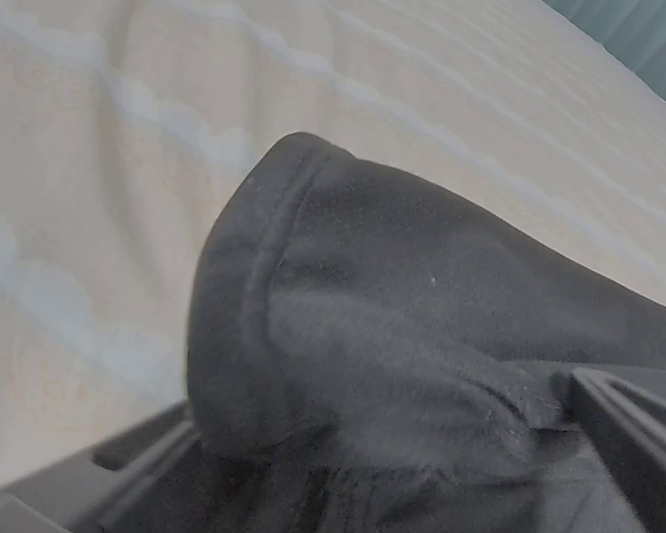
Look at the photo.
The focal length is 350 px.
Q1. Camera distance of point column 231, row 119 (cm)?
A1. 13.2

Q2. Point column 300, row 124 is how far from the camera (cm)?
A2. 14.4

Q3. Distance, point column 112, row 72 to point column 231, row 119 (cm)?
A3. 5.8

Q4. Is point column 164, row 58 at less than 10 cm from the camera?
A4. No

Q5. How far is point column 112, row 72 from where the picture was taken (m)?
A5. 0.125

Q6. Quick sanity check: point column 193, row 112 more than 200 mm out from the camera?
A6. No

